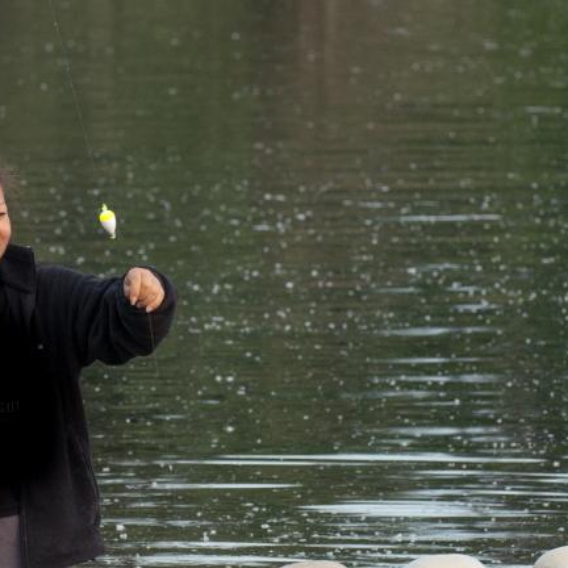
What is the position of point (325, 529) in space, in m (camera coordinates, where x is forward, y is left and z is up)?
(18.44, -0.15, -0.88)

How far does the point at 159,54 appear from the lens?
55.7 meters

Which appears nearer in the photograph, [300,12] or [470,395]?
[470,395]

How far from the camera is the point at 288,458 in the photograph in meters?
20.5

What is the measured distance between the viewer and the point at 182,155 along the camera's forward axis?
39798 millimetres

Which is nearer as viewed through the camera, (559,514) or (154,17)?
(559,514)

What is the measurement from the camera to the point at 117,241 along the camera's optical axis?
1243 inches

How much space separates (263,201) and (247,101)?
12.6 m

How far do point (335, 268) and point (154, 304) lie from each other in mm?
19025

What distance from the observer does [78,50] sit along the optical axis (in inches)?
2204

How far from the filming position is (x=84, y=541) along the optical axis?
1118 centimetres

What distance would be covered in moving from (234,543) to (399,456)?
2.65m

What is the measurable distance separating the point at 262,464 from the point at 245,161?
63.4 ft

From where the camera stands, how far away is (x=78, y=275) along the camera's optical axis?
37.1 feet

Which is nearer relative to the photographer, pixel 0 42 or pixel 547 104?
pixel 547 104

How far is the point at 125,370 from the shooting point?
78.8 feet

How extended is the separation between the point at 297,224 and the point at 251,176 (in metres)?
4.47

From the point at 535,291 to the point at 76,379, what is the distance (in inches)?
677

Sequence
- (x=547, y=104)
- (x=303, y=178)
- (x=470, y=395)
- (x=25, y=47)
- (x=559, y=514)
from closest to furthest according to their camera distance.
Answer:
(x=559, y=514)
(x=470, y=395)
(x=303, y=178)
(x=547, y=104)
(x=25, y=47)

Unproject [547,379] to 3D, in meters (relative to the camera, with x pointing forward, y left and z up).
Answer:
(23.62, -1.21, -0.44)

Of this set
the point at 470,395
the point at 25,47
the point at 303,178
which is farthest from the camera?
the point at 25,47

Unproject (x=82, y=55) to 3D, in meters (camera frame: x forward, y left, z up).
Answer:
(55.07, 2.16, 2.44)

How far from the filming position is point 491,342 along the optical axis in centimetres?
2538
